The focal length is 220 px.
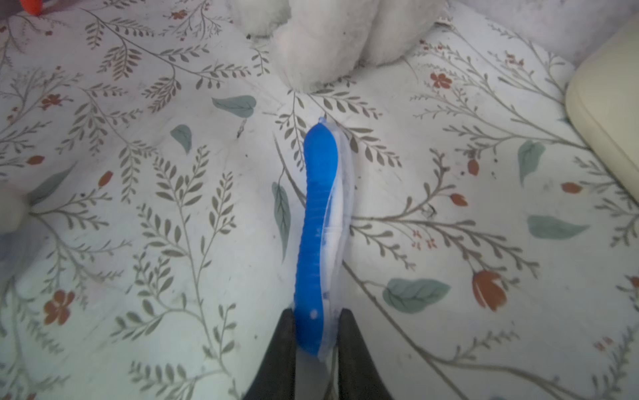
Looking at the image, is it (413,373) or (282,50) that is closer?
(413,373)

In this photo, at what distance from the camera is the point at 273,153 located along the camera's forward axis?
0.137 metres

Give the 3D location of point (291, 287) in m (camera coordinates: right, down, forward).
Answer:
(-0.012, 0.041, 0.107)

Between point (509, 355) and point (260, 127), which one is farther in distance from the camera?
point (260, 127)

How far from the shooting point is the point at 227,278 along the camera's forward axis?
0.109m

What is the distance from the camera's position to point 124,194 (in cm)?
12.8

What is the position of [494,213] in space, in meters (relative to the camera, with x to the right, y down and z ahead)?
(0.095, 0.009, 0.119)

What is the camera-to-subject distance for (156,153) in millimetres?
139

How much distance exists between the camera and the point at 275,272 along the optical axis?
110mm

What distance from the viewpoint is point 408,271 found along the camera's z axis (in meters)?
0.109

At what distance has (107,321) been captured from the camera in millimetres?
103

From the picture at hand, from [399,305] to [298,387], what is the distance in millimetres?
54

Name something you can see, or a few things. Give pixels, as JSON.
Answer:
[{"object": "blue toothbrush", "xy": [320, 215]}]

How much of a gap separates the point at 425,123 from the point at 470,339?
11.1 cm

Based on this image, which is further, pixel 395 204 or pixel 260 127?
pixel 260 127

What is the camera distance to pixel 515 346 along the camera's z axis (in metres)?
0.096

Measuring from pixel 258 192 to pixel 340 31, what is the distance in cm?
9.3

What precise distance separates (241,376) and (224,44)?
20.6cm
